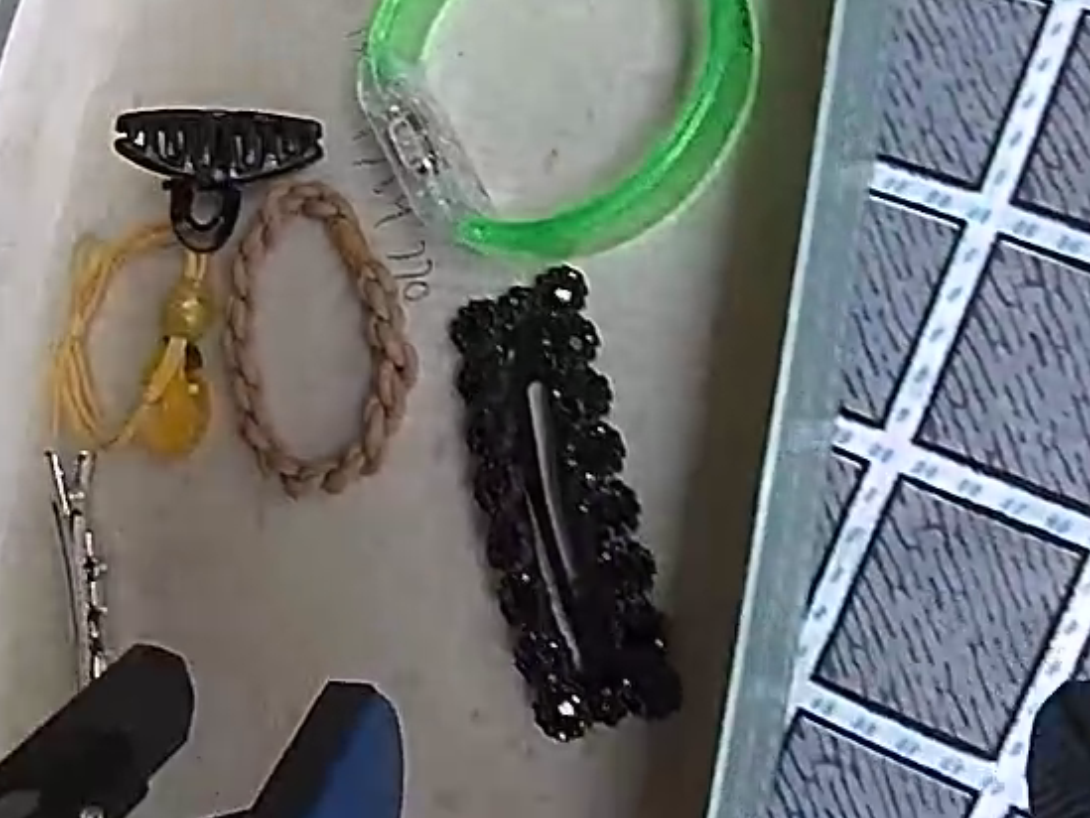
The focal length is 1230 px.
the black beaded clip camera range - 21.4 centimeters
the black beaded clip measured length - 8.2 centimeters
